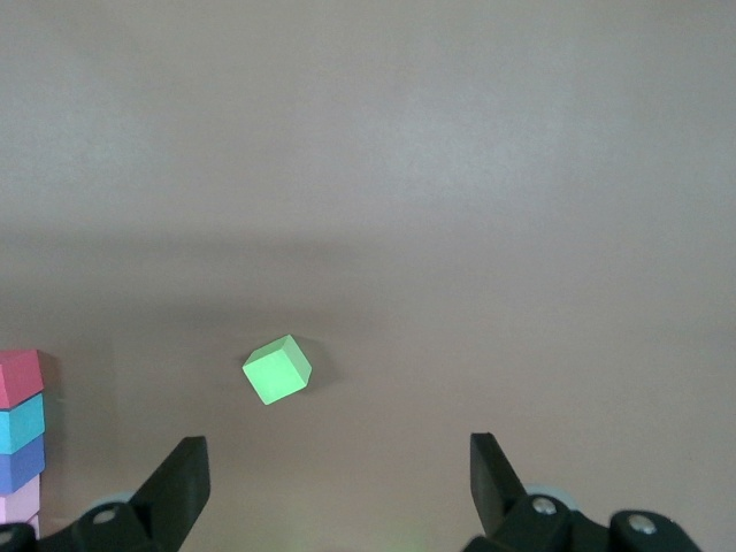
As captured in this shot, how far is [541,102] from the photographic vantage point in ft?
1.797

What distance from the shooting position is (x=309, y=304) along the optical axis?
1.987 feet

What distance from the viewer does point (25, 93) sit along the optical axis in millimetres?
557

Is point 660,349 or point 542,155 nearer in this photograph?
point 542,155

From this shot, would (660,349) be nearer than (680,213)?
No

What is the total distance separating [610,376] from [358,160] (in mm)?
456

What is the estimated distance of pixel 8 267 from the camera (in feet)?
1.983

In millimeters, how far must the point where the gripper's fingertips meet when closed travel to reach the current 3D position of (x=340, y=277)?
439

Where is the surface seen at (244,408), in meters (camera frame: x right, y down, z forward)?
(-0.182, 0.189, 0.639)

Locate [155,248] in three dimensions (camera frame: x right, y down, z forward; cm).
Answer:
(-28.9, -3.9, 59.5)

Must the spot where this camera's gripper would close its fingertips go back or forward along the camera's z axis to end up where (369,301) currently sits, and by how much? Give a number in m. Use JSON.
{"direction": "forward", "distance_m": 0.440}

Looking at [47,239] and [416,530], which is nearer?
[47,239]

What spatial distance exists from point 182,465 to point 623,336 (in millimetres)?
624

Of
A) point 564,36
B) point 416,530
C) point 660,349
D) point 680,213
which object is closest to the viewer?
point 564,36

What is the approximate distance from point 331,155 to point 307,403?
1.128ft

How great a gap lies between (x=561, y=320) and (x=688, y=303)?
0.558 feet

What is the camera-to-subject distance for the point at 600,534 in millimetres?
101

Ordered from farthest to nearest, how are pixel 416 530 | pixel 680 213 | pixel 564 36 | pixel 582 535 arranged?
pixel 416 530 → pixel 680 213 → pixel 564 36 → pixel 582 535

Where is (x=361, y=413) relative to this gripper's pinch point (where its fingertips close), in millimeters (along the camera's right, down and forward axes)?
(-2, 134, 473)

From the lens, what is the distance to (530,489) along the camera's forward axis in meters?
0.652

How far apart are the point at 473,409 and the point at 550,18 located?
0.514 meters

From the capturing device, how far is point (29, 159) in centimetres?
57.4

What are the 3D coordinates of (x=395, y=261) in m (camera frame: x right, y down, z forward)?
(0.032, -0.021, 0.592)

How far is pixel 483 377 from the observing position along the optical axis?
24.50 inches

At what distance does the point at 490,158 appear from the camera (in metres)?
0.563

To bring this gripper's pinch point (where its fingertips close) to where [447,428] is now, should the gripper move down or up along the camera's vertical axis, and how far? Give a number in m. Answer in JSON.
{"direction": "down", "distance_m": 0.157}

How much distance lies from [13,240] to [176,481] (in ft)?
2.124
